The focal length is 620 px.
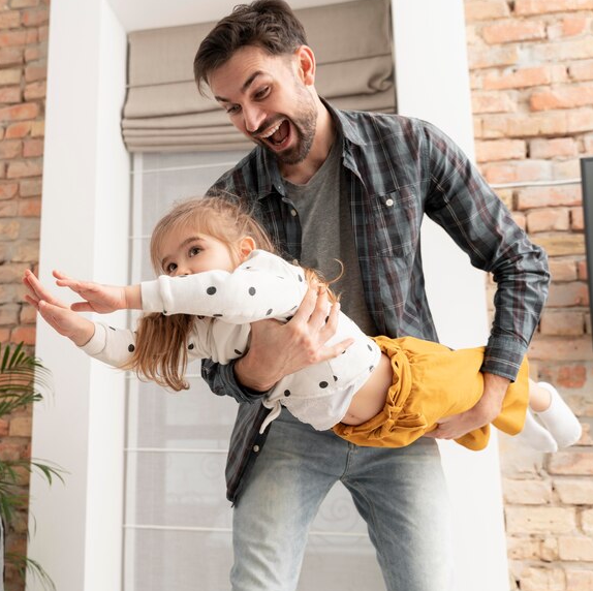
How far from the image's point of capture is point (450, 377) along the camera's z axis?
130 centimetres

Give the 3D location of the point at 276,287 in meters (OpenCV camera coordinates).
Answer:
(-0.04, -0.01, 1.14)

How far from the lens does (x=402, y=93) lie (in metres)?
2.15

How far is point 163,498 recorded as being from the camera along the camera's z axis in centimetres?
244

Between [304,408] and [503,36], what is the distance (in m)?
1.67

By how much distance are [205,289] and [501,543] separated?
1382 millimetres

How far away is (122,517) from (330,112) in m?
1.77

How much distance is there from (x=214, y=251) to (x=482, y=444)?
77 centimetres

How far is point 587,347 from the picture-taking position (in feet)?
6.67

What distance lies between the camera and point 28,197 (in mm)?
2580

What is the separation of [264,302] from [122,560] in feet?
5.79

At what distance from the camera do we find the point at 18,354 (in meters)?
2.34

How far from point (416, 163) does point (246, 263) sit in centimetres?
55

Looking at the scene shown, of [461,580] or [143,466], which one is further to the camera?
[143,466]

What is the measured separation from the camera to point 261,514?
1343mm

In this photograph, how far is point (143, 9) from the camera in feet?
8.36

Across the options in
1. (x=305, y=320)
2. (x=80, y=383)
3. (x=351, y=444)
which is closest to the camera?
(x=305, y=320)

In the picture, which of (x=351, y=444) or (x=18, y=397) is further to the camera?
(x=18, y=397)

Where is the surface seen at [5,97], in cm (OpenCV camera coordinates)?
(-124, -84, 267)

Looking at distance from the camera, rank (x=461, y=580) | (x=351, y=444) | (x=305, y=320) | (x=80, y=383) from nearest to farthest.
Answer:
1. (x=305, y=320)
2. (x=351, y=444)
3. (x=461, y=580)
4. (x=80, y=383)

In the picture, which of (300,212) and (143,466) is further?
(143,466)

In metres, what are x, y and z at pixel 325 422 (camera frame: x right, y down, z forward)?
(0.06, 0.25, 1.24)

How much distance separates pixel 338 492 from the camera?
7.55 ft
